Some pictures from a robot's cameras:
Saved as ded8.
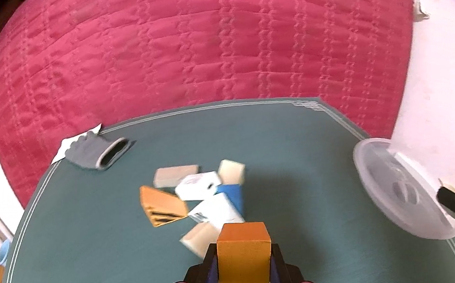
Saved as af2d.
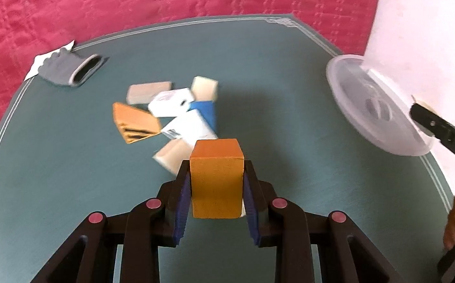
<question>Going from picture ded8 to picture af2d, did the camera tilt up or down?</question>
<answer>Down.</answer>
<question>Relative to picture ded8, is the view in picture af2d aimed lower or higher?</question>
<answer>Lower.</answer>
